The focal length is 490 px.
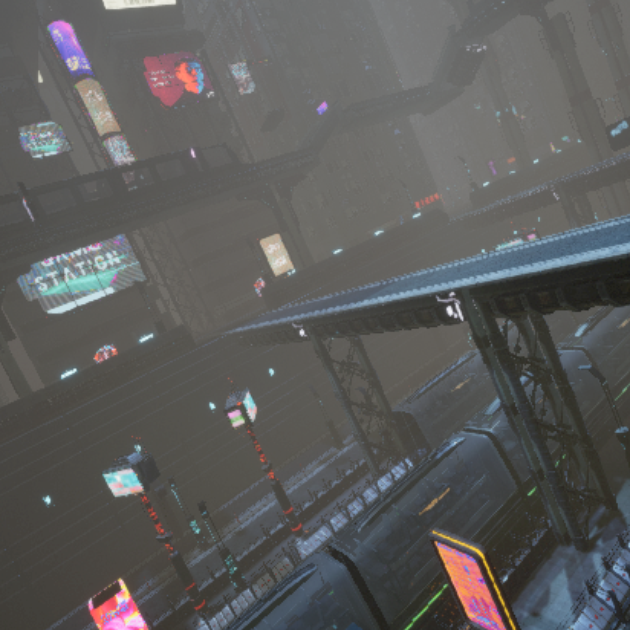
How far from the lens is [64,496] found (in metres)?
35.2

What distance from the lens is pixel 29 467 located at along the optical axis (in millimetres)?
34228

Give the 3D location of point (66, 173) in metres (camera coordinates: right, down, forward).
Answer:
(-23.36, -13.53, 47.89)

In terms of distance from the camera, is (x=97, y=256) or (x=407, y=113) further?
(x=407, y=113)

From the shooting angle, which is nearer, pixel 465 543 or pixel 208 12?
pixel 465 543

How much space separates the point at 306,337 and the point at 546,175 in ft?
165

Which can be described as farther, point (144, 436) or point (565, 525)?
point (144, 436)

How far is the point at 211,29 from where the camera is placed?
220ft

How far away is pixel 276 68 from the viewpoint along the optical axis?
5753 centimetres

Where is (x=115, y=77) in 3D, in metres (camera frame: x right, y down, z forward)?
(-21.20, -25.61, 53.29)

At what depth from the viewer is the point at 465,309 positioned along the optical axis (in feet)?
61.4

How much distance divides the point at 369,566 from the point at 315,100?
55733 millimetres

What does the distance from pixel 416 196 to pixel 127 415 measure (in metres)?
45.7

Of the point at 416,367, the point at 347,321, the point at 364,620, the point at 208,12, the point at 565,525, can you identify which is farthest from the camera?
the point at 208,12

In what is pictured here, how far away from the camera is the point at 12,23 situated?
47.1m

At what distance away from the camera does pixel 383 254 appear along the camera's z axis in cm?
4981

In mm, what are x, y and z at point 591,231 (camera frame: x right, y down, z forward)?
(9289, -2806, 15638)

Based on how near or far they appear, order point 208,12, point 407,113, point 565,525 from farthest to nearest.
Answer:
point 208,12 → point 407,113 → point 565,525

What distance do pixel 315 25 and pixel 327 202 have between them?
73.2 feet

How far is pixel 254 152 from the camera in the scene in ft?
219

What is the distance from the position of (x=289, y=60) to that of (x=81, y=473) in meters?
48.8

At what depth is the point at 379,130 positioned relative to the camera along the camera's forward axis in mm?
64690

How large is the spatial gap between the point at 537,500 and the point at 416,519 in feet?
21.2
